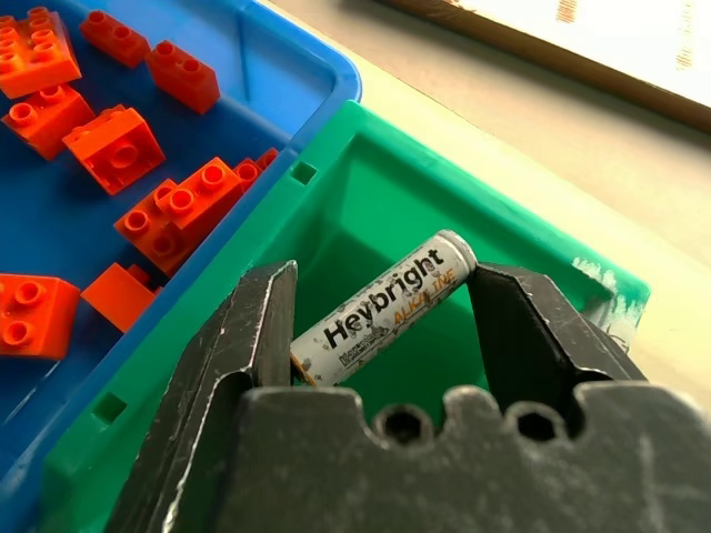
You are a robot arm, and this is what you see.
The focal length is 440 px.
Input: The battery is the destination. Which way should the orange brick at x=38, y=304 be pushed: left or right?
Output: Right
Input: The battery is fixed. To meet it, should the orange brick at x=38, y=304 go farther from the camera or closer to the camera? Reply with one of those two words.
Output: Closer
